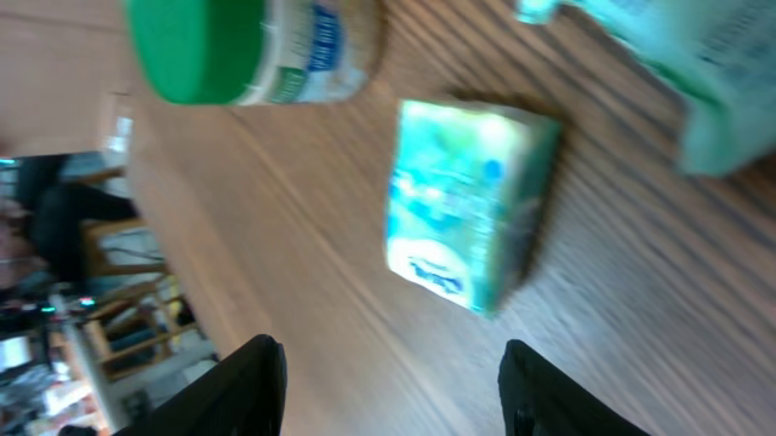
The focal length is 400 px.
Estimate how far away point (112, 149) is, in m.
0.436
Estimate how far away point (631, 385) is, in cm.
14.3
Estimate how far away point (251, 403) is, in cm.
7.7
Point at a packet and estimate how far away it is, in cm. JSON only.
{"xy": [475, 145], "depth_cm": 13.0}
